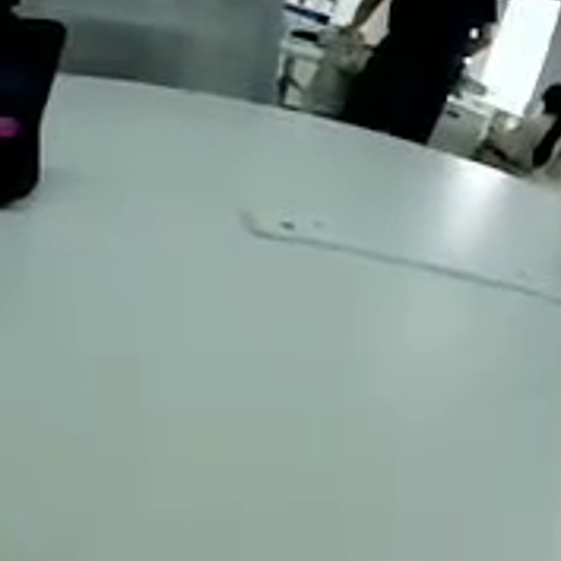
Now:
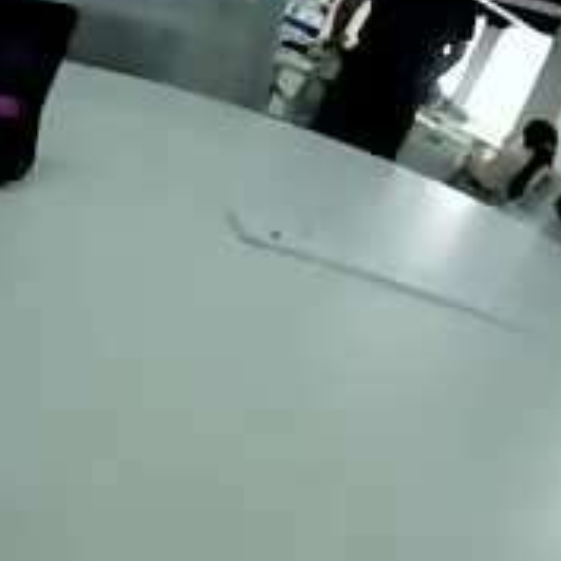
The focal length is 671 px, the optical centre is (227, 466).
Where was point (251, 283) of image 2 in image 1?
[270, 277]
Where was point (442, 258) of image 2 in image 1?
[470, 235]
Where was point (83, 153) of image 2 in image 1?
[93, 165]
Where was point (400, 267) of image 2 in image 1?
[427, 248]
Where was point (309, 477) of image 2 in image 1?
[335, 470]
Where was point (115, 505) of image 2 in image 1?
[132, 516]
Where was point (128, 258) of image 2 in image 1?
[141, 264]
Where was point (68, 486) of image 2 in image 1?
[83, 501]
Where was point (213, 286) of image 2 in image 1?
[230, 284]
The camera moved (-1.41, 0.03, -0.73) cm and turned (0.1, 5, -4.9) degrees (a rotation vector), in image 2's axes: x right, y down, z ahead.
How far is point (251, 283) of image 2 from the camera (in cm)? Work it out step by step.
In image 1: (270, 277)
Lens distortion: too large to triangulate
Depth by eye ≈ 40.6 cm
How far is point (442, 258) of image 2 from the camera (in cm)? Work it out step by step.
In image 1: (470, 235)
Lens distortion: too large to triangulate
Depth by eye ≈ 64.9 cm
